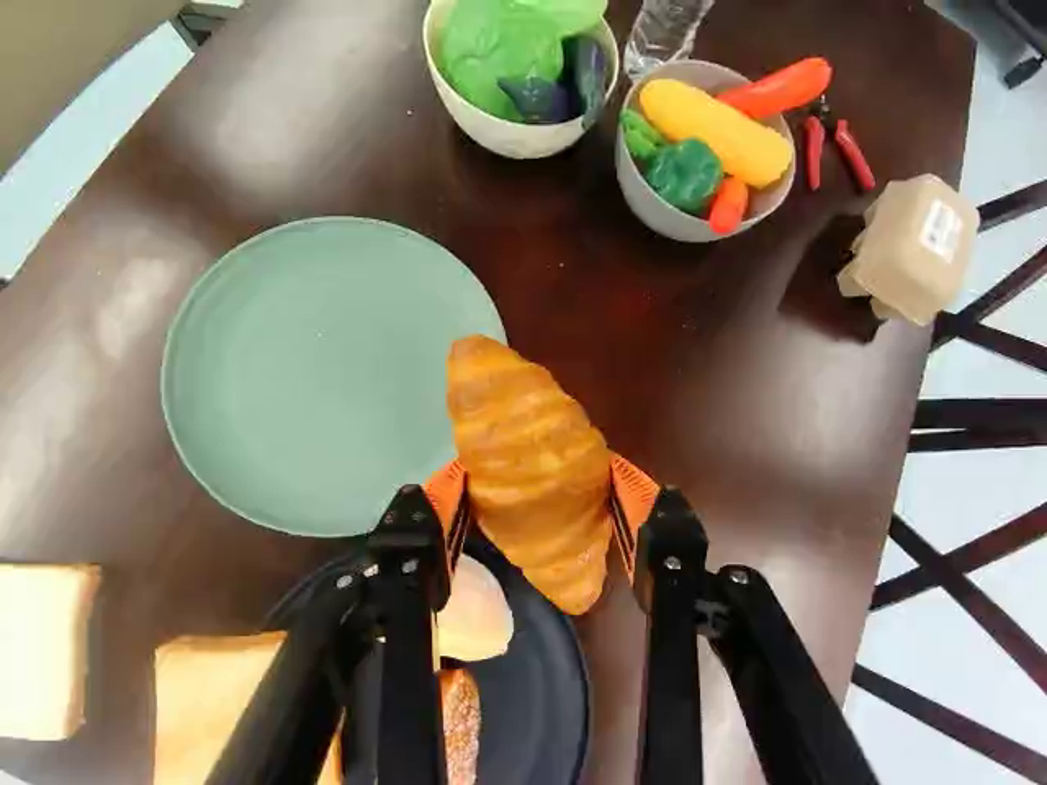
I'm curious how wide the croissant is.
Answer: about 6.3 cm
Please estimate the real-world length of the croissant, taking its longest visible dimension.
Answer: about 13.2 cm
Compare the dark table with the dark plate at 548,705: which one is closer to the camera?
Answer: the dark plate
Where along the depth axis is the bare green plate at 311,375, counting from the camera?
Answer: about 32.3 cm
